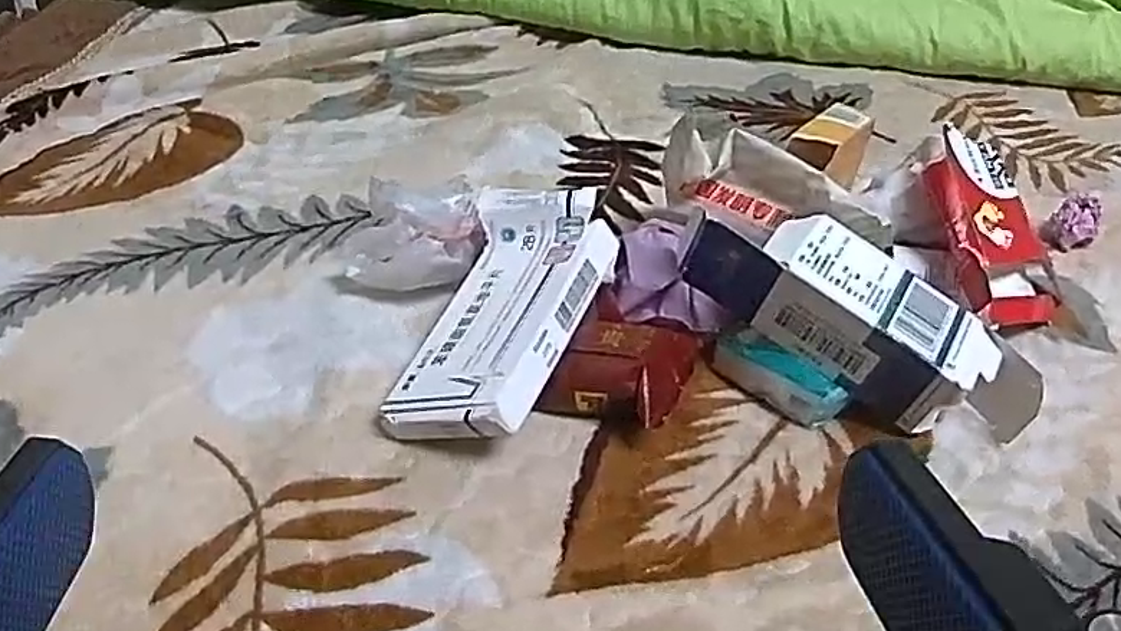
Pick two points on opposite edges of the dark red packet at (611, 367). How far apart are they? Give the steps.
Real span: about 4.3 cm
Edges: (571, 347), (680, 402)
Span in the image = sqrt((680 - 571)^2 + (402 - 347)^2) = 122 px
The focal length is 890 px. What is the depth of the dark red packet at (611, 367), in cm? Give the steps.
Depth = focal length * real span / span in the image = 890 * 4.3 / 122 = 31.4 cm
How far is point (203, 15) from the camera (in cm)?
71.9
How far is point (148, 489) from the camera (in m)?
0.281
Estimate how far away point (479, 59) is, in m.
0.630
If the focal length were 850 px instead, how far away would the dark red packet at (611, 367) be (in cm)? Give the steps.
Depth = focal length * real span / span in the image = 850 * 4.3 / 122 = 30.0 cm
